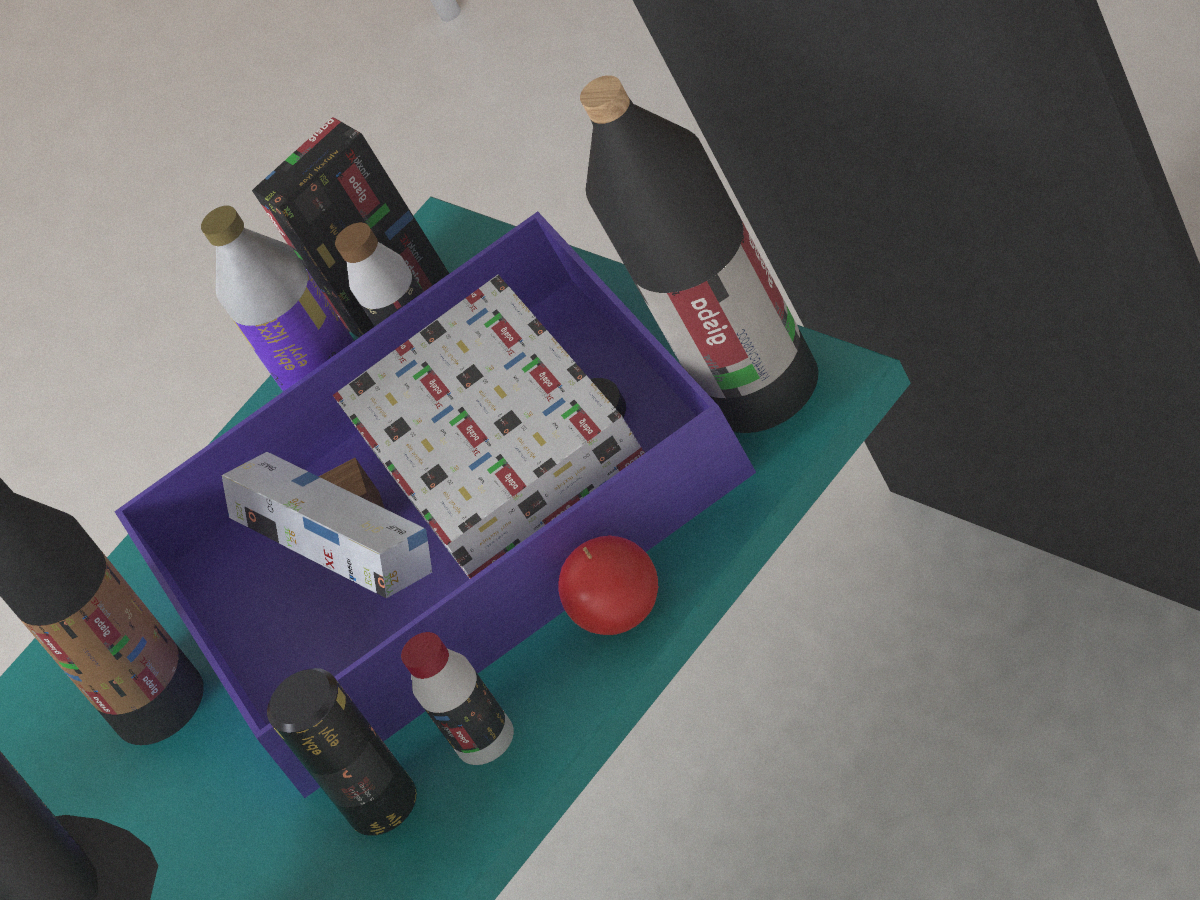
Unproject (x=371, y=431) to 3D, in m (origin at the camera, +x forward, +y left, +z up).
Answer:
(2.400, 0.169, 0.014)

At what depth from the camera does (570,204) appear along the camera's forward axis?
3790 millimetres

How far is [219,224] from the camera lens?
2454mm

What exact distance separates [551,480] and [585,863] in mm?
913

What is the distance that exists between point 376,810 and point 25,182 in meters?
2.189

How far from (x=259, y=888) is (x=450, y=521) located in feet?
0.953

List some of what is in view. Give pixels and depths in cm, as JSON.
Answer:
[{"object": "box", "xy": [327, 524], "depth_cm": 235.3}]

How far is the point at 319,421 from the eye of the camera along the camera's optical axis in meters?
2.527

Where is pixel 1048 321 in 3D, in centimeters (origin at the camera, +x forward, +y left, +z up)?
(278.9, -38.5, 11.0)

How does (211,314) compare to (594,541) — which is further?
(211,314)

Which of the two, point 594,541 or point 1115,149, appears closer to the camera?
point 594,541

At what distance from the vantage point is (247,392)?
3.802m

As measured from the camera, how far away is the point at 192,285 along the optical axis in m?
3.977

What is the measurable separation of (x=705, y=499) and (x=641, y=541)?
0.182 feet

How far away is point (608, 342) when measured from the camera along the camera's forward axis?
250.1 cm

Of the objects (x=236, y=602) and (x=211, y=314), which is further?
(x=211, y=314)

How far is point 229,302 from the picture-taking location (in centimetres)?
248.4

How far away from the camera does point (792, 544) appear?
10.826 feet
